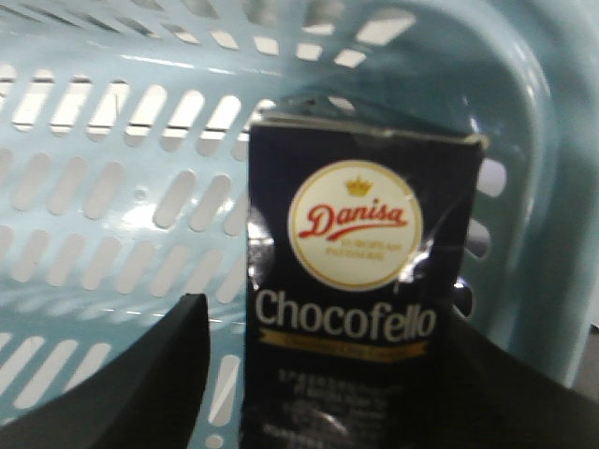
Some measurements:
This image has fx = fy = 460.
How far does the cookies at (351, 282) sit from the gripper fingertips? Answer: Roughly 39 mm
